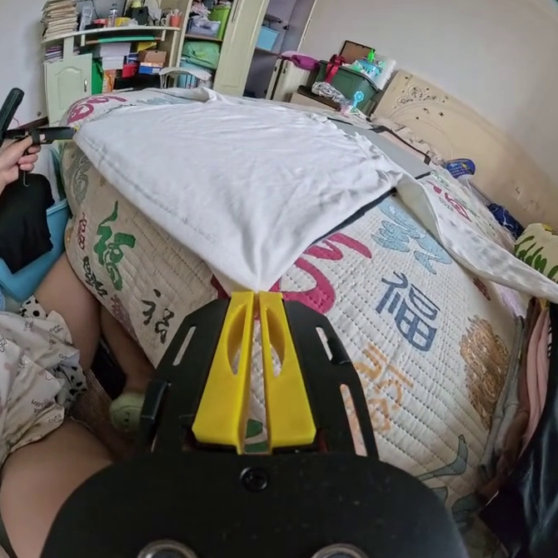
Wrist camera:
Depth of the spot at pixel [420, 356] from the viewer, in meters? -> The camera is 0.264m from the spot at pixel [420, 356].
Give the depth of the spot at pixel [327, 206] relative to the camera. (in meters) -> The spot at pixel [327, 206] sits about 0.353m away.
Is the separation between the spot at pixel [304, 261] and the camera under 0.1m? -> No
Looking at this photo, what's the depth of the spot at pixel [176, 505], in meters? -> Close to 0.033m.
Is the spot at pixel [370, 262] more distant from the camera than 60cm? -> No
